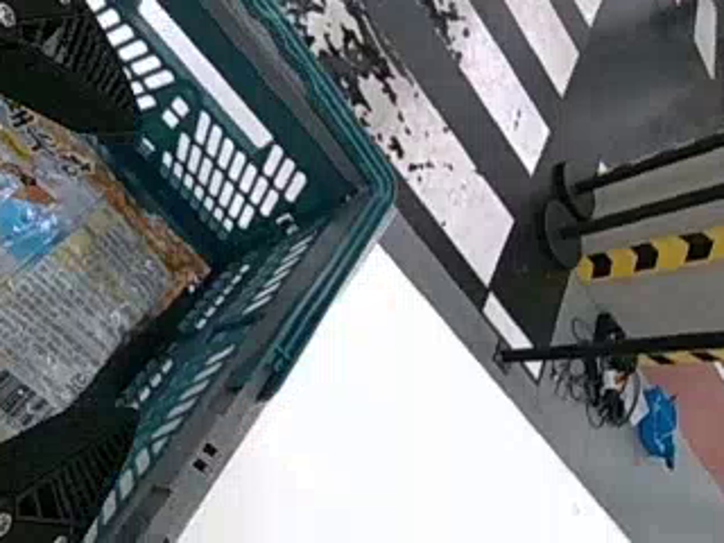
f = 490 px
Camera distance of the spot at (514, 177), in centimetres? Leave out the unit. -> 222.2
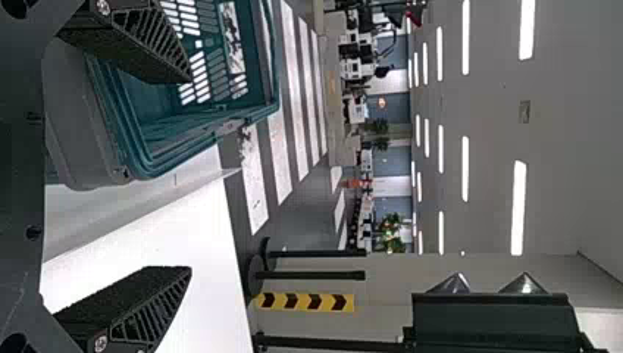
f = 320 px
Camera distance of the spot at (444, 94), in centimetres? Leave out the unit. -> 755.0
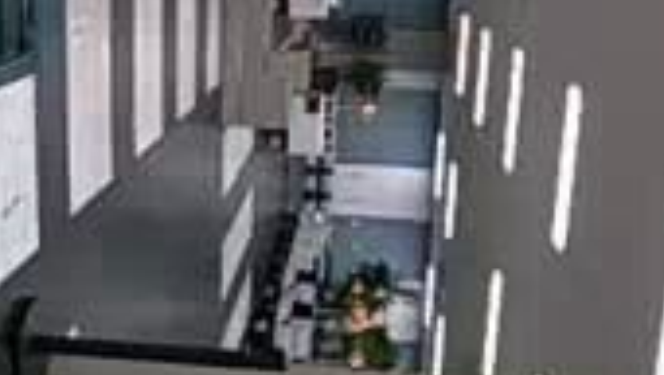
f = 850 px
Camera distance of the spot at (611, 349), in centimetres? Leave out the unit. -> 531.3
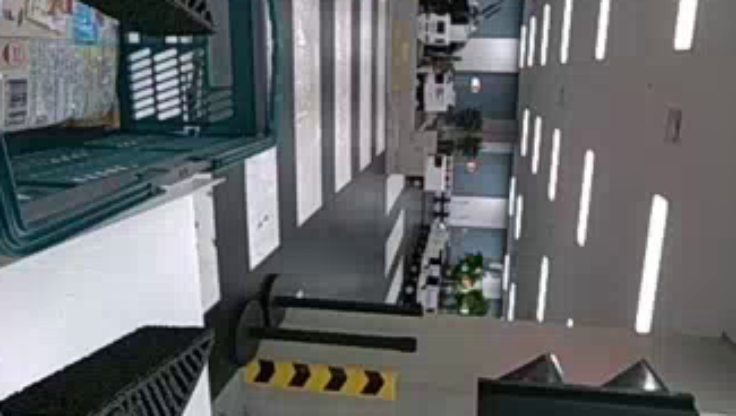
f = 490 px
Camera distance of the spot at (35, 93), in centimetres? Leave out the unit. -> 34.3
